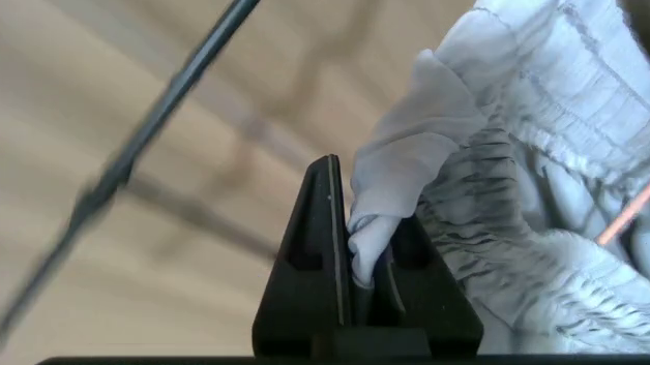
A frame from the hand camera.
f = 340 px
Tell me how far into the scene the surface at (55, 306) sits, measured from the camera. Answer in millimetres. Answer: Approx. 809 millimetres
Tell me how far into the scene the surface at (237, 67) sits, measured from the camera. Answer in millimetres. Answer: Approx. 654 millimetres
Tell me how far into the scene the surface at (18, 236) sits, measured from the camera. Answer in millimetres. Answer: Approx. 710 millimetres
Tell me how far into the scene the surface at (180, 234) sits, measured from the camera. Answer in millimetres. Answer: Approx. 811 millimetres
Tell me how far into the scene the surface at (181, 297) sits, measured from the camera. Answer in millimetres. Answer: Approx. 915 millimetres
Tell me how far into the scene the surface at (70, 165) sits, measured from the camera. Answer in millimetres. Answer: Approx. 642 millimetres
